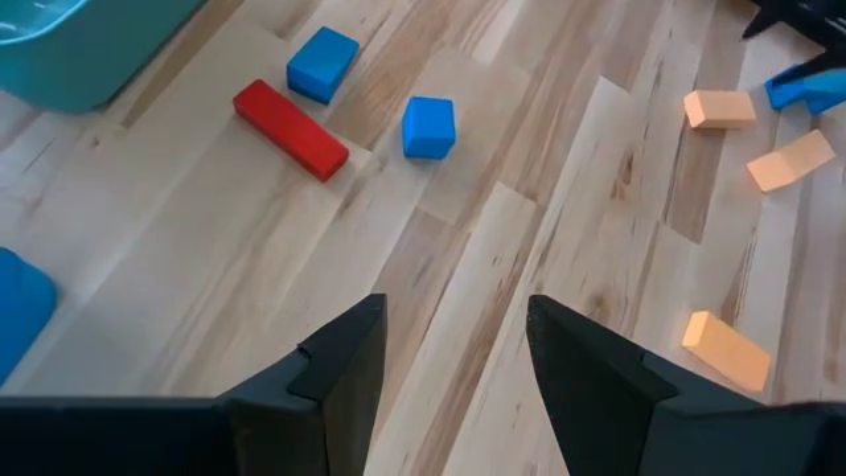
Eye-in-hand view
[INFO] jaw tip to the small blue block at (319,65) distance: 23.4 cm.
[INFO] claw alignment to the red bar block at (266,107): Left: 11.2 cm / up: 4.3 cm.
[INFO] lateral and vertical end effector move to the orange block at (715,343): Right: 19.9 cm / down: 11.8 cm.
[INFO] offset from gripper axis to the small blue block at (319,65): Left: 8.1 cm / up: 6.9 cm.
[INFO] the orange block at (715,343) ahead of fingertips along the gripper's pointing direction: 16.8 cm.
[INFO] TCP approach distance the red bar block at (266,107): 18.6 cm.
